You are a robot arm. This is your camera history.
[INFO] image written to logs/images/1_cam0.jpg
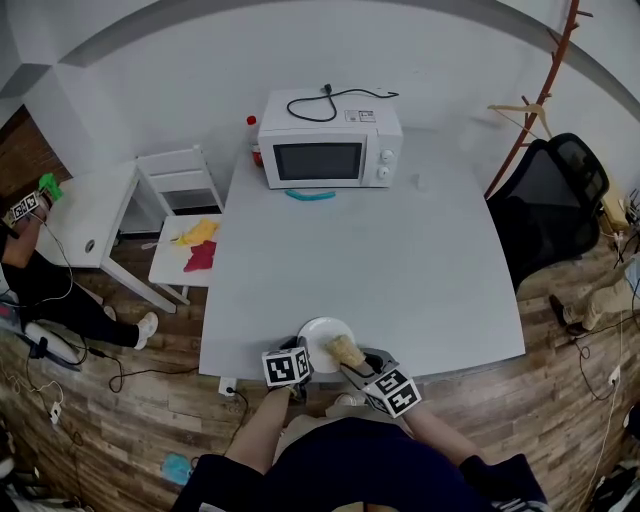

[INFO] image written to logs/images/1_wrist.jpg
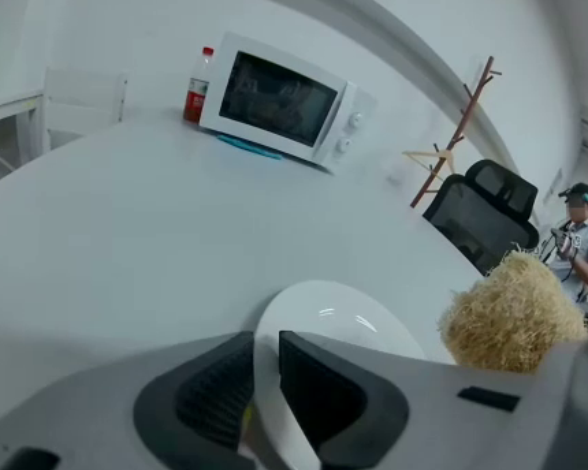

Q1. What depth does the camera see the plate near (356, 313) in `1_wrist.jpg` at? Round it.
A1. Approximately 16 cm.

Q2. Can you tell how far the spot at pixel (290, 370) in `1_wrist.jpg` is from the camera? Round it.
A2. Approximately 9 cm.

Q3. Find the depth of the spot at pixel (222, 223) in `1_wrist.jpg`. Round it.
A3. Approximately 20 cm.

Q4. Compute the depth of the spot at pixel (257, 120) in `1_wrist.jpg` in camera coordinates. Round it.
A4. Approximately 47 cm.

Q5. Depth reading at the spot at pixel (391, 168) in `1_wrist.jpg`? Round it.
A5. Approximately 120 cm.

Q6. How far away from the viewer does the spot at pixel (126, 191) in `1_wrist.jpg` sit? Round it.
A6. Approximately 17 cm.

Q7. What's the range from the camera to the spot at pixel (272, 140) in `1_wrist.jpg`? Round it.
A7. Approximately 51 cm.

